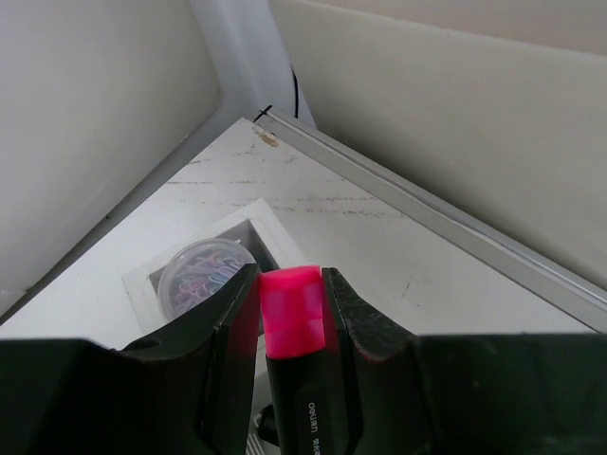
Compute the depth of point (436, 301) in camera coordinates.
Looks like 34.0 cm.
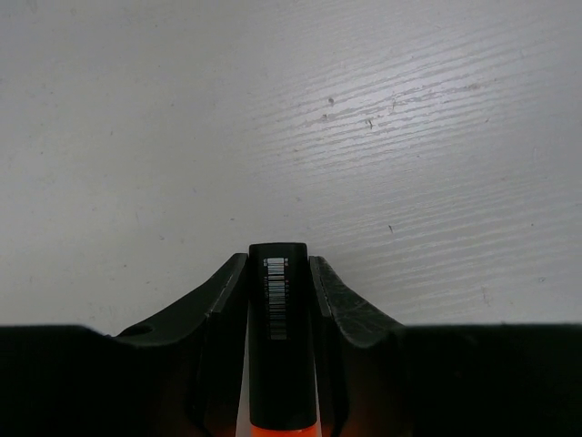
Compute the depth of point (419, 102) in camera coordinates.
Looks like 14.6 cm.
